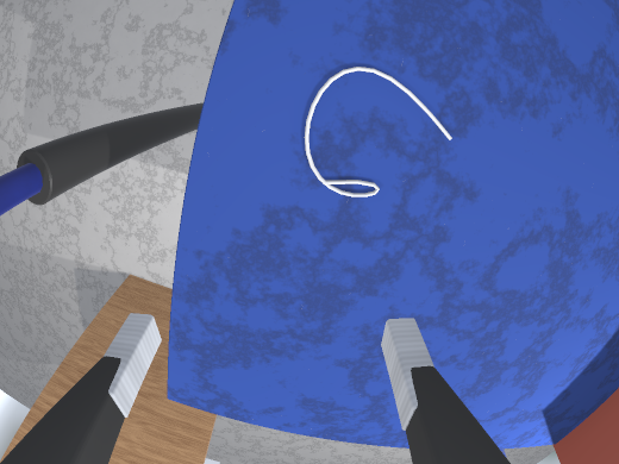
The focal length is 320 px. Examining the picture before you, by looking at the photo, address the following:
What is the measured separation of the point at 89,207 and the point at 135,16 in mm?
987

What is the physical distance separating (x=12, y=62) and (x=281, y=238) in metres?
1.956

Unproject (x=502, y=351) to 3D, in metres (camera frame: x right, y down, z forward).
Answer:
(0.361, 0.215, 0.481)

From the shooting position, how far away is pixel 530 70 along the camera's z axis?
0.286m

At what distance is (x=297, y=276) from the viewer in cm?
42.0

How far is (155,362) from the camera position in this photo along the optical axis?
45.59 inches

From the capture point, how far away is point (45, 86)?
1.096m

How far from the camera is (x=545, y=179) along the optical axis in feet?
1.126

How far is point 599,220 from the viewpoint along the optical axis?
0.361m

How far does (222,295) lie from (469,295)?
36.8cm

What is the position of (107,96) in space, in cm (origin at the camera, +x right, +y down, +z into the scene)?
(-90.8, -63.4, 115.1)

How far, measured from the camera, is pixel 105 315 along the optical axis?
124.9 cm

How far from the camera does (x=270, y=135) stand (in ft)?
1.116

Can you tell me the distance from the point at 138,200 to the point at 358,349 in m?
1.319

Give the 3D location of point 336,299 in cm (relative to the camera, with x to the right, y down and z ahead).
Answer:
(3.8, 9.4, 43.4)

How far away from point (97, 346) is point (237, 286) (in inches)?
44.45

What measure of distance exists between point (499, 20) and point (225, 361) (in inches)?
25.23

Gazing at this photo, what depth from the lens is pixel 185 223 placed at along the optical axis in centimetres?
39.0
